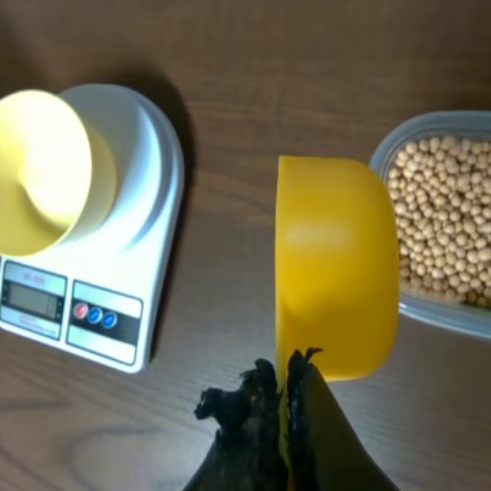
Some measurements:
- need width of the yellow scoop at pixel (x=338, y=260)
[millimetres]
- 30 mm
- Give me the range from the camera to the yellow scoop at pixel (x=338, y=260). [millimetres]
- 108 mm
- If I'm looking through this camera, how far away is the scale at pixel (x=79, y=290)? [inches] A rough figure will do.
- 15 in
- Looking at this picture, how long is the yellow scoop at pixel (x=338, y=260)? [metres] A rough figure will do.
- 0.05 m
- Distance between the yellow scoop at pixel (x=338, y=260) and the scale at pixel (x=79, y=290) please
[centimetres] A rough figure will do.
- 32 cm
